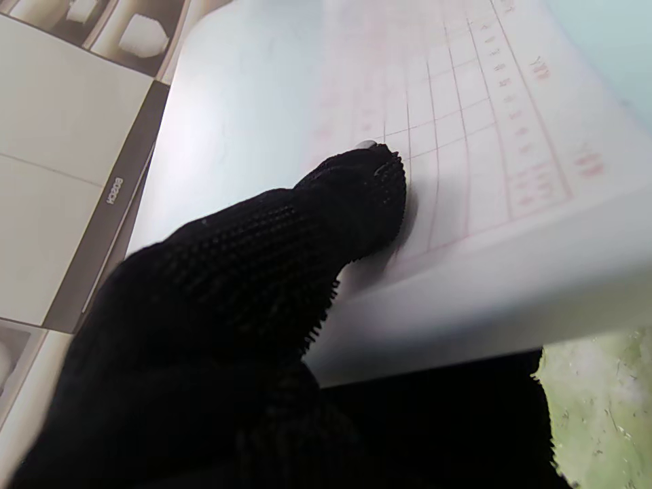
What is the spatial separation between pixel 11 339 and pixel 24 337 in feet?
0.052

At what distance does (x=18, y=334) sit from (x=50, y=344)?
0.147ft

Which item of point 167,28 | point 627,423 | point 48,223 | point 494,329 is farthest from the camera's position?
point 167,28

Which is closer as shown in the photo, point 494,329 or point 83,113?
point 494,329

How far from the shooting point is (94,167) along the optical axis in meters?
0.580

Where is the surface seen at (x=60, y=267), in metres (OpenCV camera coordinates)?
(-0.404, 0.035, 0.530)

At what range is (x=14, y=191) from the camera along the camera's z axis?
20.70 inches

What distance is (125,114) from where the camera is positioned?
621 millimetres

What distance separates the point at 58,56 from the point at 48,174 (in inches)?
8.58

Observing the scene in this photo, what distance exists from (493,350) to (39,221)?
0.650 meters

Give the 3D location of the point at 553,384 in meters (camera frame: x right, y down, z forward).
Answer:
(0.094, 0.058, 0.161)

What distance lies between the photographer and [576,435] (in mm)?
148

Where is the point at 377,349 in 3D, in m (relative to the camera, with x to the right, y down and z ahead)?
(0.014, 0.029, 0.105)

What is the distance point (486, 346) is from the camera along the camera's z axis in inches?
4.01

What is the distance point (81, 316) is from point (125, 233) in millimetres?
144

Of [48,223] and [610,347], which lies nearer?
[610,347]

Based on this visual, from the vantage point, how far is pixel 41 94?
56.9 centimetres

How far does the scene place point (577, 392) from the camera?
0.153 meters

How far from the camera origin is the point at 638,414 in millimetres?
132

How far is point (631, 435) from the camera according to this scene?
0.434 ft

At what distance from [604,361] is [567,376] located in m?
0.016

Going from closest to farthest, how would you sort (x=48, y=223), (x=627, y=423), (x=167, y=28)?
1. (x=627, y=423)
2. (x=48, y=223)
3. (x=167, y=28)
